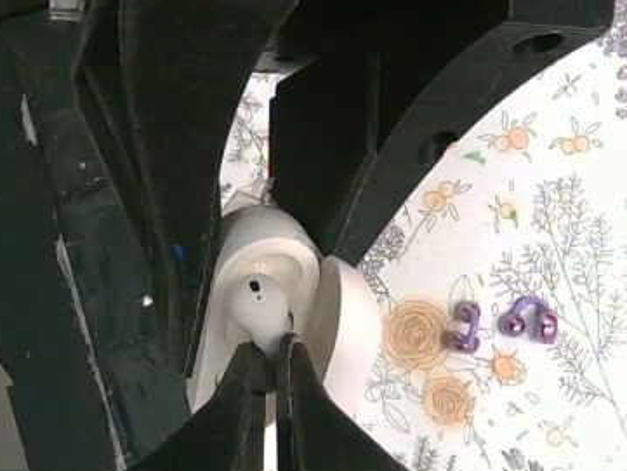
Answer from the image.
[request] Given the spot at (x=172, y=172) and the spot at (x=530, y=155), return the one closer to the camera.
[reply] The spot at (x=172, y=172).
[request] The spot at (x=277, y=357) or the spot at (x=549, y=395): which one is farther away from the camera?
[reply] The spot at (x=549, y=395).
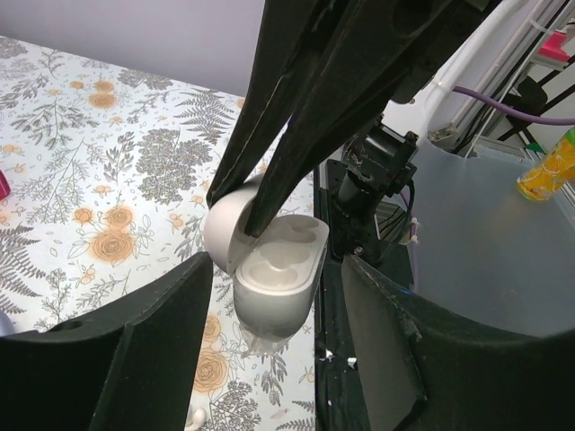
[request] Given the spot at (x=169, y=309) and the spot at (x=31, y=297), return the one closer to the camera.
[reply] The spot at (x=169, y=309).
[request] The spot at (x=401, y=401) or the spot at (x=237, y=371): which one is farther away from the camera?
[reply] The spot at (x=237, y=371).
